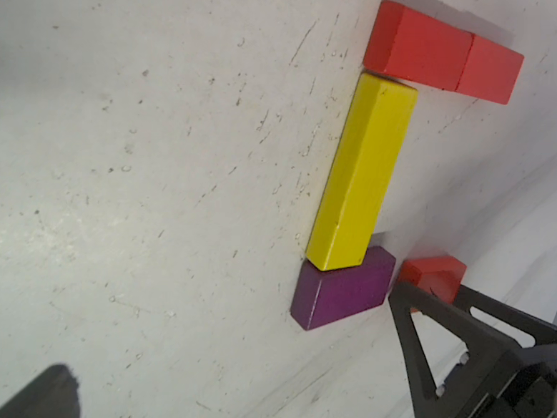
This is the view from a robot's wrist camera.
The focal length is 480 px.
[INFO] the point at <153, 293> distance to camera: 0.200 meters.
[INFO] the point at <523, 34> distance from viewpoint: 0.280 meters.
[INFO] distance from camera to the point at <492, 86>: 0.255 meters.
